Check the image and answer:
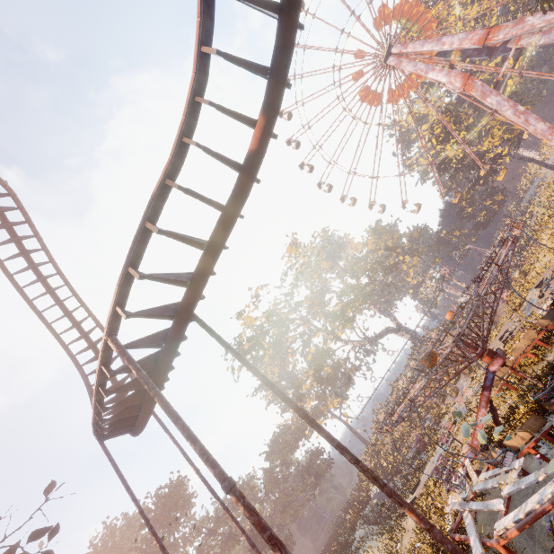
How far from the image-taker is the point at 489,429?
1331 centimetres

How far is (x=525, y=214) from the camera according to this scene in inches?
1995

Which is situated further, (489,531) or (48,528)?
(48,528)

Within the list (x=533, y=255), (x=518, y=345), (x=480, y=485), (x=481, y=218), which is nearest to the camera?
(x=480, y=485)

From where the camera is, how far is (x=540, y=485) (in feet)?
28.4

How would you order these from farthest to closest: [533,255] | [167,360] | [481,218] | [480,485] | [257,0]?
[481,218], [533,255], [480,485], [167,360], [257,0]

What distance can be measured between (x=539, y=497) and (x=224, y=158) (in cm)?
1012

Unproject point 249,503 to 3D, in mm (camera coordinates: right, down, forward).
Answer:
(-413, 3296, 4181)

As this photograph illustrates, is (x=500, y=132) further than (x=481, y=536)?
Yes

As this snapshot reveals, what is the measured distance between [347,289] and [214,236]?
44.7 metres

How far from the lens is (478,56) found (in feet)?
124

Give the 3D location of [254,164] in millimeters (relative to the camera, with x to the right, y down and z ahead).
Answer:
(-457, -2233, 5714)

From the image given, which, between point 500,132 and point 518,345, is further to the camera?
point 500,132

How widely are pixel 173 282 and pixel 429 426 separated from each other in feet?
108

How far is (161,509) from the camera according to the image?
1956 inches

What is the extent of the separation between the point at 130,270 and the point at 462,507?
12246mm

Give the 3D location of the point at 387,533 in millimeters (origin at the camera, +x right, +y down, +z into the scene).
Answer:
(6623, 15480, 17438)

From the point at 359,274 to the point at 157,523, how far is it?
5303cm

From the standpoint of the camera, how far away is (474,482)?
10.0 m

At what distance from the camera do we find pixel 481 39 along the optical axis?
32.9 m

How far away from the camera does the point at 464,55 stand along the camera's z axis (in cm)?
3830

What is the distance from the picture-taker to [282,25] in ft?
15.8

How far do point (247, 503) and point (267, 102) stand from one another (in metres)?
6.66
